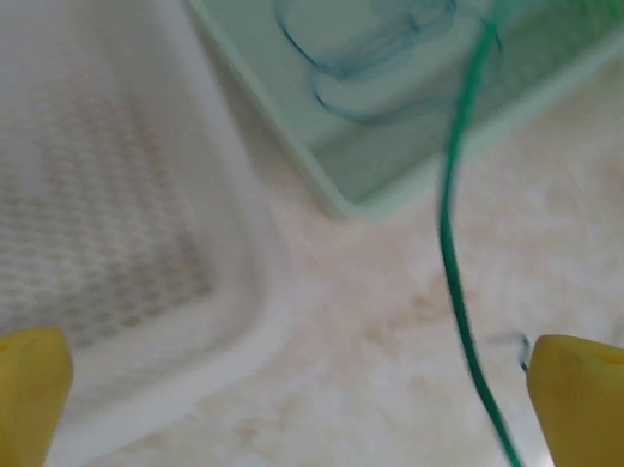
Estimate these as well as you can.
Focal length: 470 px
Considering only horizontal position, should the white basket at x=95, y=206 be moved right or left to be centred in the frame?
right
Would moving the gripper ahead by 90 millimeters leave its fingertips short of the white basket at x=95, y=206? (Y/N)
Y
